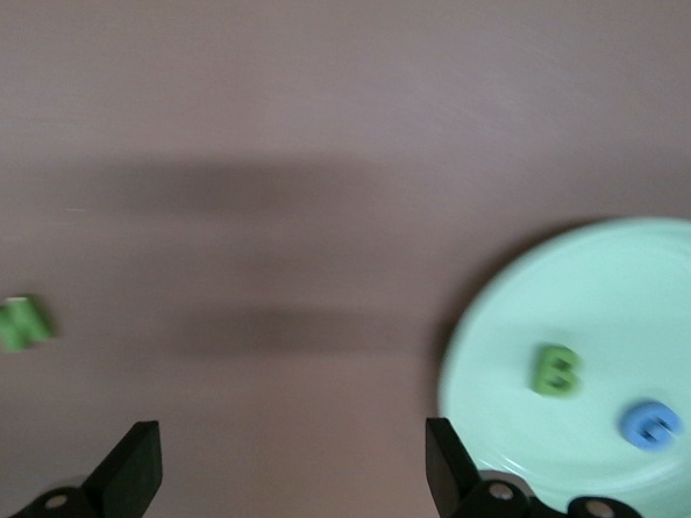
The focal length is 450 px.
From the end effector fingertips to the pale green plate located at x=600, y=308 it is 20.1 centimetres.
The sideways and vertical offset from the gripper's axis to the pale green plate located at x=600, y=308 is 17.4 centimetres to the right and 2.2 centimetres up.
